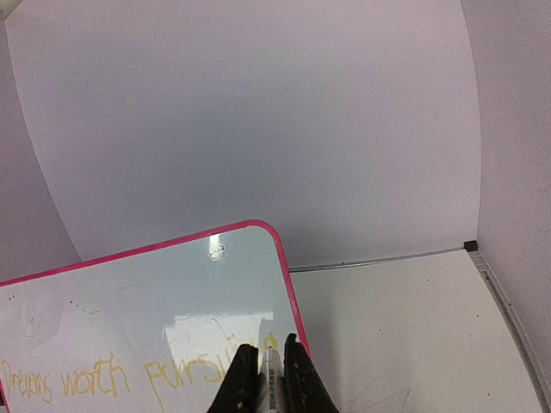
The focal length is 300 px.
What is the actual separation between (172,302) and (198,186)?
1.420 feet

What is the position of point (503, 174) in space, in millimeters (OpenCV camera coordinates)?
(390, -56, 388)

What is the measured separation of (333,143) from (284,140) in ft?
0.307

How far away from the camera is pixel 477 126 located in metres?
0.445

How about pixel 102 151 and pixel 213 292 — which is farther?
pixel 102 151

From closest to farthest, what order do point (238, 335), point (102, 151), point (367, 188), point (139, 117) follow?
point (238, 335), point (367, 188), point (139, 117), point (102, 151)

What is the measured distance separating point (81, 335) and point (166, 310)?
108 mm

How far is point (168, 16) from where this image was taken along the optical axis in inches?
19.41

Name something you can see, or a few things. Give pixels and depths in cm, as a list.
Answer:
- white marker (273,379): 7.6 cm

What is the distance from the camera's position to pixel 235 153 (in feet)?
1.961

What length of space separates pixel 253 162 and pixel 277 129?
0.086 metres

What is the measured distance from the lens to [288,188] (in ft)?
1.977

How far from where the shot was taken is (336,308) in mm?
495

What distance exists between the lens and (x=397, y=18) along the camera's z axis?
404 mm

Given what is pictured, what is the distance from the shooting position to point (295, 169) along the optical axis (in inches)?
22.85

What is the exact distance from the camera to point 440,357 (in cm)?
33.6

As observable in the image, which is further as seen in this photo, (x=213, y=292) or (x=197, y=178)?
(x=197, y=178)

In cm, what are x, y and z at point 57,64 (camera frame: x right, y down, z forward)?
(-57.6, -39.1, 60.1)
